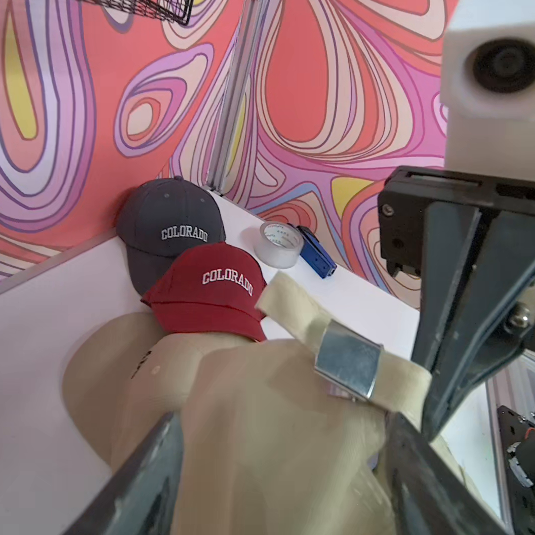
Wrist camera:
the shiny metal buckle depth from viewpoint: 0.109 m
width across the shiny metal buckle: 0.020 m
